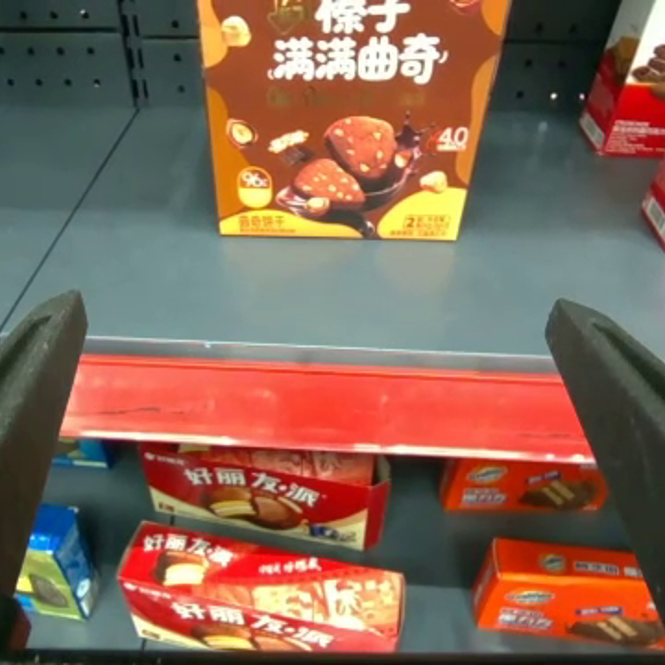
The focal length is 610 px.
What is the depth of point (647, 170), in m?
0.409
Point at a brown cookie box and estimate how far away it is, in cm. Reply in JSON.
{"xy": [357, 111], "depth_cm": 29.7}
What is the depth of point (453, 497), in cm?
68.1
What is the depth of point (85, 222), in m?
0.371
